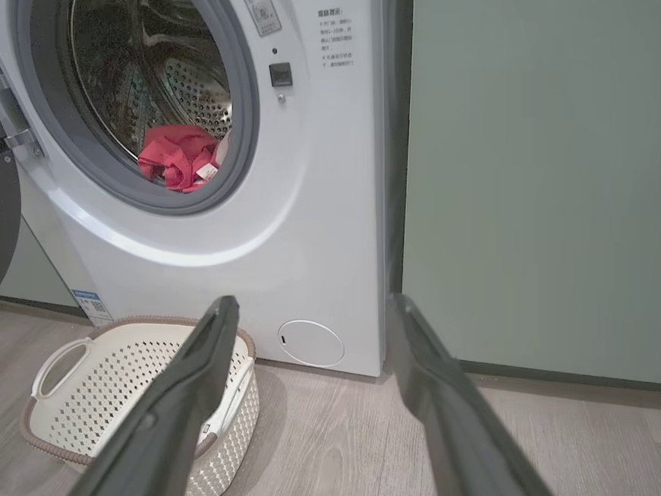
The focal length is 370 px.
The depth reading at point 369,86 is 390 mm.
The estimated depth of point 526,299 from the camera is 500 mm.
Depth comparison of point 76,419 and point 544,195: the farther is point 76,419.
